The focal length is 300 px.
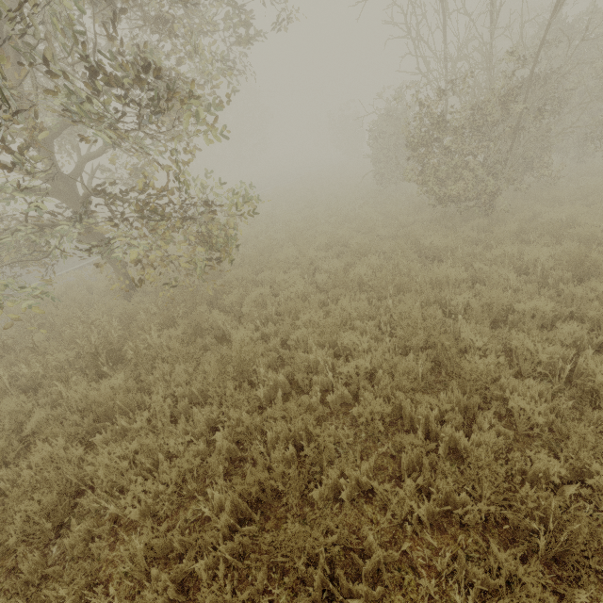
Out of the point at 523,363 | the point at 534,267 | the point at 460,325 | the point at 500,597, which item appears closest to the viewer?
the point at 500,597

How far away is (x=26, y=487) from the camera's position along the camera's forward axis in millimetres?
3408

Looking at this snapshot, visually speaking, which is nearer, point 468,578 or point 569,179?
point 468,578

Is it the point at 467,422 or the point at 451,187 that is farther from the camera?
the point at 451,187

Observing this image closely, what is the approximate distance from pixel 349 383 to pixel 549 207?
29.0 feet

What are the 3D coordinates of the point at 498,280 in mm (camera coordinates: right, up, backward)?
(3966, 426, -6059)

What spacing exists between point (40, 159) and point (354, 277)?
19.6 ft

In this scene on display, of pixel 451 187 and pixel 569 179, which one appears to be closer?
pixel 451 187

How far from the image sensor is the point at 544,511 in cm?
261

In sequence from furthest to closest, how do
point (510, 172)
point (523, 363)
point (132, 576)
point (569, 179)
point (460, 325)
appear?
point (569, 179)
point (510, 172)
point (460, 325)
point (523, 363)
point (132, 576)

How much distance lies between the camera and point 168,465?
11.9ft

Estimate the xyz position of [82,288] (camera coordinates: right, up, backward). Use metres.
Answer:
(-7.23, 0.42, -9.95)

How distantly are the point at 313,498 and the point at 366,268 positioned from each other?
514 centimetres

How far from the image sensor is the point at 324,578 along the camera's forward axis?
2.47m

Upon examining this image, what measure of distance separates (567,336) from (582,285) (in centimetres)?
210

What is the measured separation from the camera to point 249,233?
1244 centimetres

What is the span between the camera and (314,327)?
568cm

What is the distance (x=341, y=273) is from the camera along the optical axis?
6.86m

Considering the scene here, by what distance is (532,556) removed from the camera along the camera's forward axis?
2555 mm

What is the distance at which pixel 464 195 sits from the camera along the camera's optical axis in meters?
8.61

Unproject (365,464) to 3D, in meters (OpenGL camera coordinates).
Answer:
(0.66, -1.68, -3.12)
